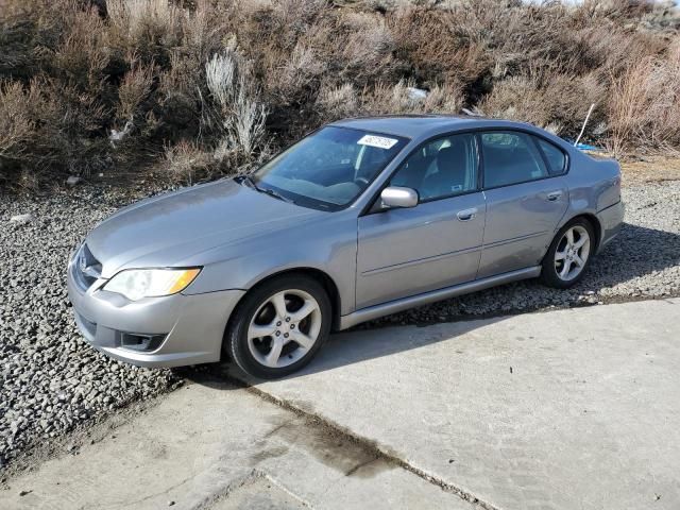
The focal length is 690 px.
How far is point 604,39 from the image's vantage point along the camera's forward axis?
653 inches

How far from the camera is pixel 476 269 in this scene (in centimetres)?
520

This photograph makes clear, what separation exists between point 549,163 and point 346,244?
2.27m

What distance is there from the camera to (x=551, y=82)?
1417 centimetres

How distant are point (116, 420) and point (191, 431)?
46 cm

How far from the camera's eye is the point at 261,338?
4238mm

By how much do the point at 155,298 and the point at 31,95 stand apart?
5659mm

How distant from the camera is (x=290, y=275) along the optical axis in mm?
4176

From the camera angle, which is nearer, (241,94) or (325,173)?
(325,173)

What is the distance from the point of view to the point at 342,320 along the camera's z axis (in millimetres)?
4535

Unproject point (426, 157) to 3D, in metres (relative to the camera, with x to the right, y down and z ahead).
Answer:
(0.61, -0.69, 4.92)

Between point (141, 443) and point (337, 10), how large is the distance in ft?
44.2

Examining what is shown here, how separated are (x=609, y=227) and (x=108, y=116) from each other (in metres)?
6.62

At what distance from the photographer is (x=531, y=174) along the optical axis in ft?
18.2

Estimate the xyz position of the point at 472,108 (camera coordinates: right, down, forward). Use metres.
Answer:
(2.59, -2.86, 13.57)

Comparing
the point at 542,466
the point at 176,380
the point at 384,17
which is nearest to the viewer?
the point at 542,466

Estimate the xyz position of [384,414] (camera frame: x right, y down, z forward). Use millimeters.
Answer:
(248, 900, 3904)

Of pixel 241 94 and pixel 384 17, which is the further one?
pixel 384 17

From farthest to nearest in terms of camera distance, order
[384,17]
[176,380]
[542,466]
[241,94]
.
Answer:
[384,17]
[241,94]
[176,380]
[542,466]

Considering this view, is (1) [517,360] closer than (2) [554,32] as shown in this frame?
Yes

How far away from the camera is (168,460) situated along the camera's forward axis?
3.50 m

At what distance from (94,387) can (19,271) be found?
216 cm

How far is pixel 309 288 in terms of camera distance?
14.0 feet
